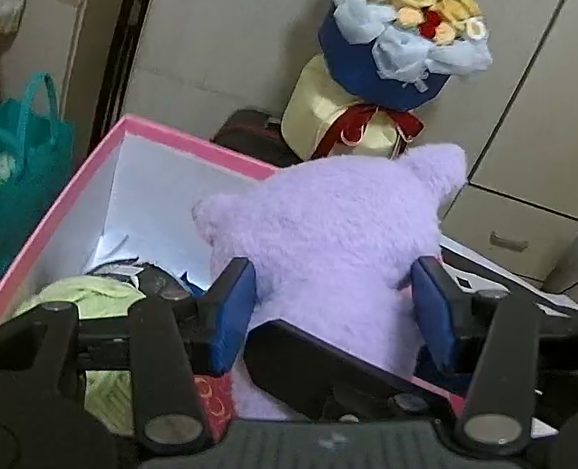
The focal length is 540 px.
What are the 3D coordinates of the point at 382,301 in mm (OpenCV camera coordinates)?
(25, 19, 147)

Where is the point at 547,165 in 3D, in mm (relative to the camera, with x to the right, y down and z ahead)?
(543, -132, 1050)

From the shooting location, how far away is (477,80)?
3.111 ft

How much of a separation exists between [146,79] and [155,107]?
2.28 inches

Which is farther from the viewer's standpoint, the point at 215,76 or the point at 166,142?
the point at 215,76

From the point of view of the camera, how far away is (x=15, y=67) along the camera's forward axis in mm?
1089

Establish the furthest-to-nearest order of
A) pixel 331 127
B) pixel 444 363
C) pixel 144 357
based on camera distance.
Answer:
pixel 331 127
pixel 444 363
pixel 144 357

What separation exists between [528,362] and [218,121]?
98.5 cm

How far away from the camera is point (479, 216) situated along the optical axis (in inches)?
44.60

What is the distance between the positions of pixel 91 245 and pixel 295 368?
0.799 ft

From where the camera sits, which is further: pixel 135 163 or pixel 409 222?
pixel 135 163

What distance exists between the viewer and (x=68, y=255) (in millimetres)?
280

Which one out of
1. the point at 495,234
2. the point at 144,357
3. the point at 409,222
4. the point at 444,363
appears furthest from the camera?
the point at 495,234

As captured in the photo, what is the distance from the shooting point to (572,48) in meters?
0.894

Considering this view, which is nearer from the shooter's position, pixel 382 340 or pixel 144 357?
pixel 144 357

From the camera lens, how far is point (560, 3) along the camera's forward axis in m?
0.844

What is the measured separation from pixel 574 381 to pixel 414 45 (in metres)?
0.615

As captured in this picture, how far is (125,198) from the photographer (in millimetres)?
342

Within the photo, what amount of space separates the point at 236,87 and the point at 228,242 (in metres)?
0.858

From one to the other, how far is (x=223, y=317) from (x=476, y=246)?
1147 mm

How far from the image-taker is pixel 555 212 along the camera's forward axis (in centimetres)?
111.9

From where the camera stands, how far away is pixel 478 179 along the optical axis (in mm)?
1078

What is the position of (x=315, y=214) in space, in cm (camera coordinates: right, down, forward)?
(0.8, -0.6, 16.2)
